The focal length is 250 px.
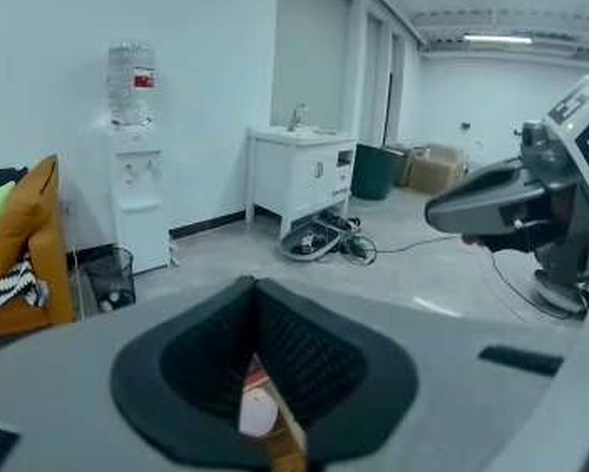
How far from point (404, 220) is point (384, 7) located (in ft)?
11.37

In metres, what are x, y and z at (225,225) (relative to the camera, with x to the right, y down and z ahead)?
(-0.592, -0.079, 2.137)

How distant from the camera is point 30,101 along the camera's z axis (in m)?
0.72

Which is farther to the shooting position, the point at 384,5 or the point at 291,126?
the point at 384,5

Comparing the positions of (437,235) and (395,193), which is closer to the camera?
(437,235)

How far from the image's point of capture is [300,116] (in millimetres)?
2195

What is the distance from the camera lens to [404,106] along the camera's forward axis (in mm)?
4524

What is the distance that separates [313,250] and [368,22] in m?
3.73

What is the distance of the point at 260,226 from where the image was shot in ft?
7.25

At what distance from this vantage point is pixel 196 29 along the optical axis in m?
1.19

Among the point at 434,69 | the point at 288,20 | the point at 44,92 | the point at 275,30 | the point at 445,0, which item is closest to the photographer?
the point at 44,92

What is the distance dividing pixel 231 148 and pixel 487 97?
19.466ft

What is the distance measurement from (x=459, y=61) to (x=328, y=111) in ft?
14.46

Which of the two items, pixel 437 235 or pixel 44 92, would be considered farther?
pixel 437 235

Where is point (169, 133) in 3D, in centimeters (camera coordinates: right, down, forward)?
(-81.2, -64.1, 141.1)

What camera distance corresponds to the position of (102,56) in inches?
34.77

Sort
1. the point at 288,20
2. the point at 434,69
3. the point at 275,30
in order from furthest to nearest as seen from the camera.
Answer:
1. the point at 434,69
2. the point at 288,20
3. the point at 275,30

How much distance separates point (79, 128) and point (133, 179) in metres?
0.45

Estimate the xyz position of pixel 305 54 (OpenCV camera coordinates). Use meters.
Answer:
(0.175, -1.904, 2.231)

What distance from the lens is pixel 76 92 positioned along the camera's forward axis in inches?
34.61

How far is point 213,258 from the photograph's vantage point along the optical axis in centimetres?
169.8

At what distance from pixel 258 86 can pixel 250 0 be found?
0.71m

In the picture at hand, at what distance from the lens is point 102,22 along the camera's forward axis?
0.78 meters
